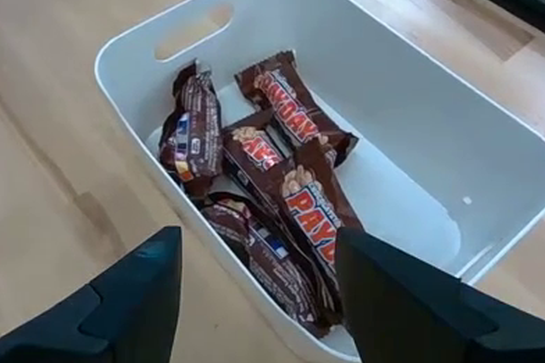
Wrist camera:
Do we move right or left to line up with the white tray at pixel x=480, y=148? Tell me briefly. Confirmed: right.
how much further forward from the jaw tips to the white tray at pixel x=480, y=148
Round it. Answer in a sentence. I'd say 12 cm.
